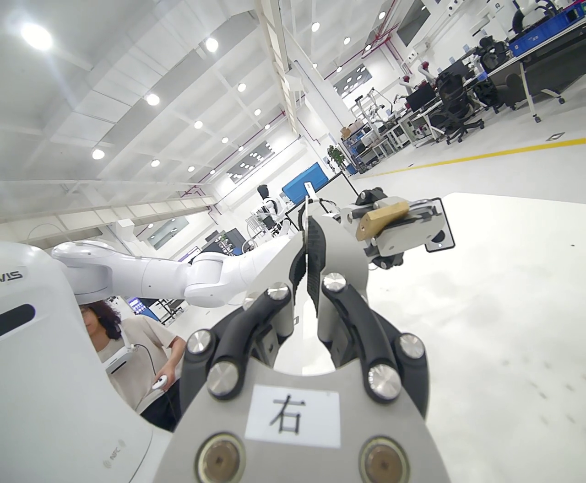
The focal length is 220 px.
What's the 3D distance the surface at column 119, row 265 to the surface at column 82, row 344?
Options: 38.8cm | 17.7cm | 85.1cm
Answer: 17.7cm
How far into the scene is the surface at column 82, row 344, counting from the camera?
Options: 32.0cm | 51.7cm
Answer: 32.0cm
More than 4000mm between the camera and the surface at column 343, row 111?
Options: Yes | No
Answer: Yes
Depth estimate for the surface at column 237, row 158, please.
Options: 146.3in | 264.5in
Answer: 264.5in
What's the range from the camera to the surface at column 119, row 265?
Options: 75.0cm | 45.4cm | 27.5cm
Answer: 45.4cm
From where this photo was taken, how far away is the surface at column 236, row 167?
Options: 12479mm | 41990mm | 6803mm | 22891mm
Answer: 6803mm
